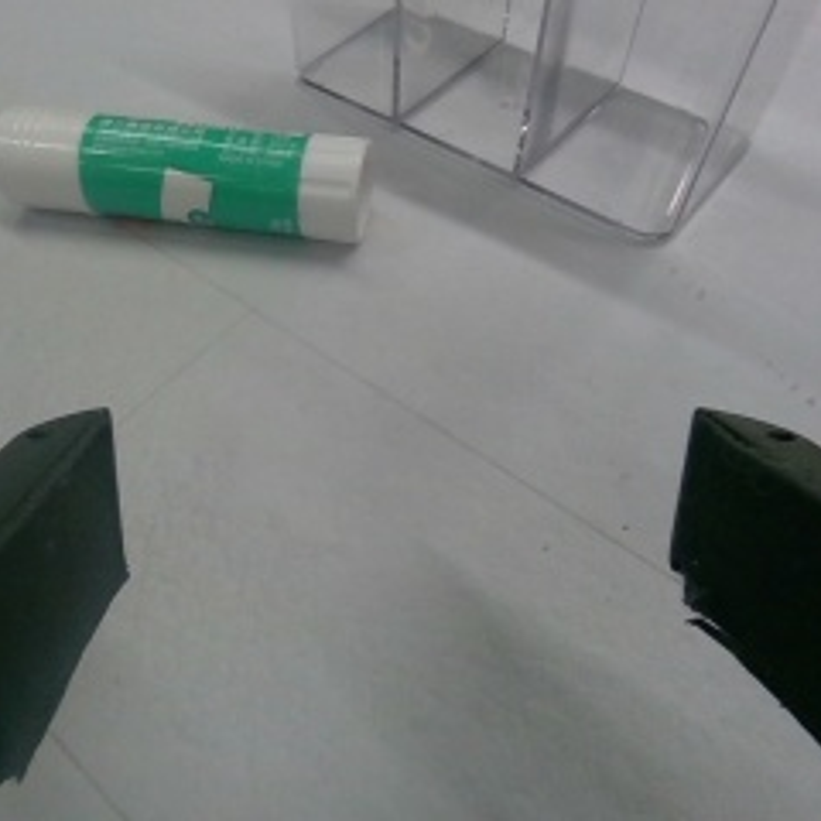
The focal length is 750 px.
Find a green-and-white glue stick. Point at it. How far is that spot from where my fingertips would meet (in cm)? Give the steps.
Where the fingertips would meet: at (389, 453), depth ≈ 11.2 cm
Green-and-white glue stick: at (97, 162), depth ≈ 18.3 cm
Forward = object depth − fingertip depth = 18.3 − 11.2 = 7.1 cm
Right of the fingertips ≈ -6.6 cm
Down from the fingertips ≈ -6.8 cm
Distance = √(forward² + right² + down²) = √(7.1² + (-6.6)² + (-6.8)²) = 11.8 cm
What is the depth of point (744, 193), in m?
0.20
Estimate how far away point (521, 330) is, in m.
0.17
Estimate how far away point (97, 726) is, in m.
0.13
